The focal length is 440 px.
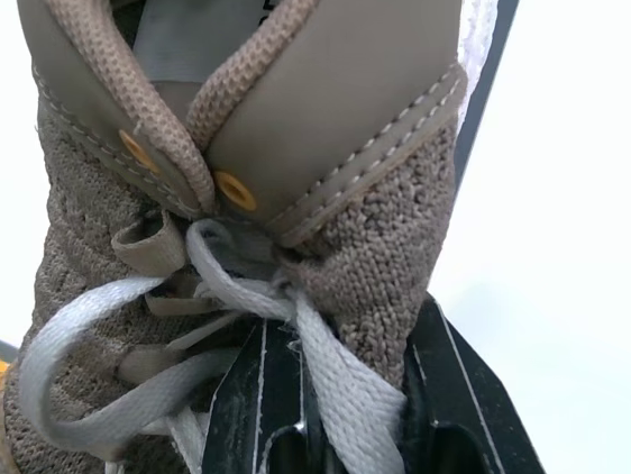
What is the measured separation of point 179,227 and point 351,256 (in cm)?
3.1

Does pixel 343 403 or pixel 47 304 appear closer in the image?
pixel 343 403

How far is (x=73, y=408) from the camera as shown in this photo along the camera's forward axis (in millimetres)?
86

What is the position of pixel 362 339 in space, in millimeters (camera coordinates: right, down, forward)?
(7, 15, 63)

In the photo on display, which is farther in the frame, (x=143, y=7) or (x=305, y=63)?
(x=143, y=7)

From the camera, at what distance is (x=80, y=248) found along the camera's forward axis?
0.279 feet

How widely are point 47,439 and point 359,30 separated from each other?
86 millimetres

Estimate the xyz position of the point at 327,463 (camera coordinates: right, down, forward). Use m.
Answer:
(0.002, 0.032, 0.062)

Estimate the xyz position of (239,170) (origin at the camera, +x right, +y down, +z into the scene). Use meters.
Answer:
(-0.011, -0.009, 0.061)

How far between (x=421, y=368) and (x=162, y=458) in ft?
0.194

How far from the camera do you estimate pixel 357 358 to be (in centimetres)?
6.3

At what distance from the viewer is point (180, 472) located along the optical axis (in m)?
0.087

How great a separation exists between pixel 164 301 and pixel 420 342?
0.147 ft

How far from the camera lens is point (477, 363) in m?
0.066

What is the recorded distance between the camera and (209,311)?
0.256 feet

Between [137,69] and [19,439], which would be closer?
[137,69]

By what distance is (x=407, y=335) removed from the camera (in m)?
0.066

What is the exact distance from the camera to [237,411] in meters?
0.060

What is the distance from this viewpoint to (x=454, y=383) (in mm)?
62

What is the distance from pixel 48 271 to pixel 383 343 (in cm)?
7.4

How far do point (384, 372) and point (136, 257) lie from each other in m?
0.045
